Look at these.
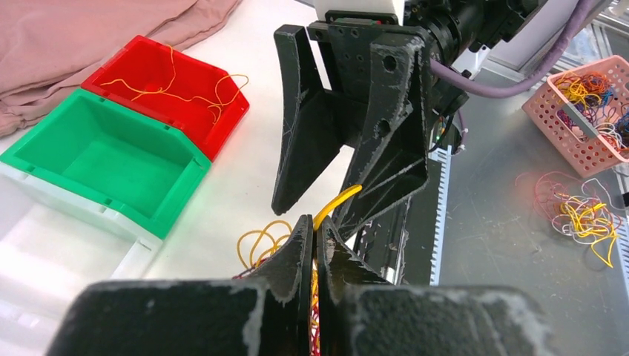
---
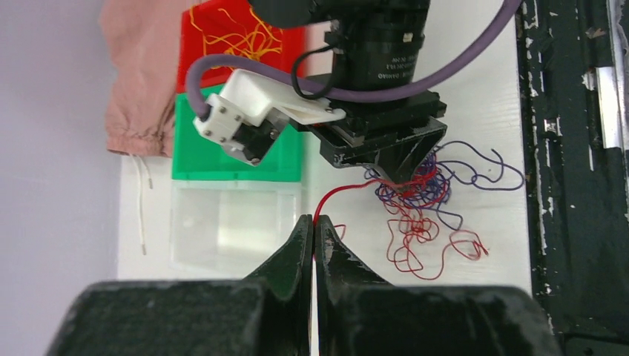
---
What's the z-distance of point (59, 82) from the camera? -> 595 mm.
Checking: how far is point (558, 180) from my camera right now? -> That's 281 mm.
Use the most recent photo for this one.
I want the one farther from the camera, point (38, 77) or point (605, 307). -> Point (38, 77) is further away.
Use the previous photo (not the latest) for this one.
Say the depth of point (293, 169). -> Close to 219 mm.
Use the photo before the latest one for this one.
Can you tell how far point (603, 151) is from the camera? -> Point (603, 151) sits about 584 mm away.
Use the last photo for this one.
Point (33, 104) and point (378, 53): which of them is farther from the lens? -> Farther: point (33, 104)
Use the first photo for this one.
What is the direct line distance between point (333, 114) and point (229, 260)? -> Around 271 mm.
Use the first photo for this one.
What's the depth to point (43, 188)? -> About 334 mm.
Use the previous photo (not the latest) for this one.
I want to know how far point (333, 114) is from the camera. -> The depth is 231 mm.
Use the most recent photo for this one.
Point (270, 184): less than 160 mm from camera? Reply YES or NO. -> NO.
